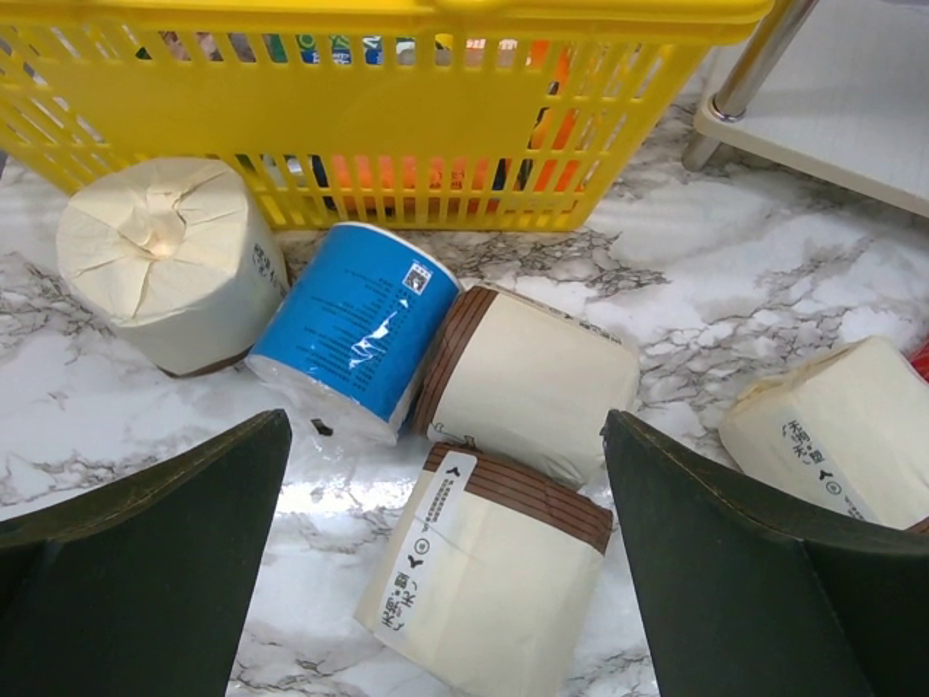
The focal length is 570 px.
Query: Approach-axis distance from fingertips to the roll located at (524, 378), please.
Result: Approx. 10.9 cm
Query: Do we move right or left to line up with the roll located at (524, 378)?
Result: Right
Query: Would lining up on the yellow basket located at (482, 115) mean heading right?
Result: Yes
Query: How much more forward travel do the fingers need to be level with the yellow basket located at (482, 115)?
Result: Approx. 22.6 cm
